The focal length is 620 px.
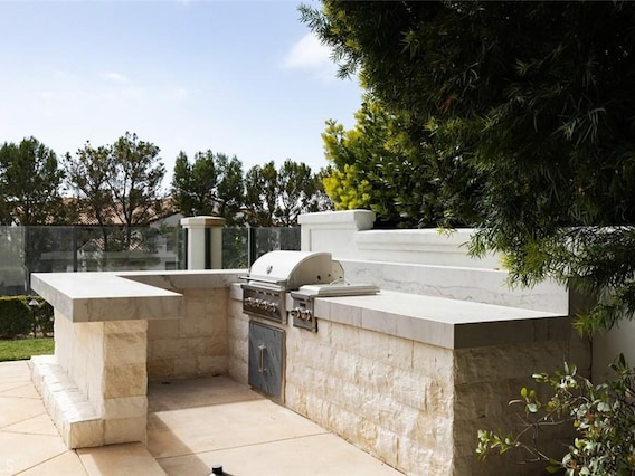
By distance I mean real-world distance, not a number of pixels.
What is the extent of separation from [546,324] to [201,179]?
22841mm

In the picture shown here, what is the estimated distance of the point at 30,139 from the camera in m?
22.4

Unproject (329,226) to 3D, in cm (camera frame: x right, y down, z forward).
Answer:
(13, -13, 719)

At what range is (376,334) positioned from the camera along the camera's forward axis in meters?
4.14

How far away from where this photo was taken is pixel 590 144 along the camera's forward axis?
1.70m

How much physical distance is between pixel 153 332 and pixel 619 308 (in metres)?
4.90

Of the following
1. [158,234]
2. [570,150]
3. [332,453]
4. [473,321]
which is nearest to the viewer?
[570,150]

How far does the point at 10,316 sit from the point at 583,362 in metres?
8.27

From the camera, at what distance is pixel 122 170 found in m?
24.9

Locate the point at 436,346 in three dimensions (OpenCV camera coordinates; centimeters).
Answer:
(68, 63, 360)

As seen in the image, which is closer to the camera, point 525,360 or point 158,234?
point 525,360

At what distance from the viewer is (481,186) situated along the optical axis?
8.88 ft

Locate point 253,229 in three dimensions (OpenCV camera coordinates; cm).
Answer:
(-107, -14, 1032)

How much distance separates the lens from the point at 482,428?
3562mm

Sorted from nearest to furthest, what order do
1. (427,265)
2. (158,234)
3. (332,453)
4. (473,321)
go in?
(473,321) < (332,453) < (427,265) < (158,234)

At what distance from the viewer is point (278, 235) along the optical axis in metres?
10.7

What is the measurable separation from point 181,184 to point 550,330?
75.8 feet

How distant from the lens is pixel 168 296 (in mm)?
3795

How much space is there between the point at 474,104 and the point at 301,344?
334cm

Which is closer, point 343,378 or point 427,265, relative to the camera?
point 343,378

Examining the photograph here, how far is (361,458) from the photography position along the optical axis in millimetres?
4098

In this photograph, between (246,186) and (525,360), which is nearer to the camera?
(525,360)

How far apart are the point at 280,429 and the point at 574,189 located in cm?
327
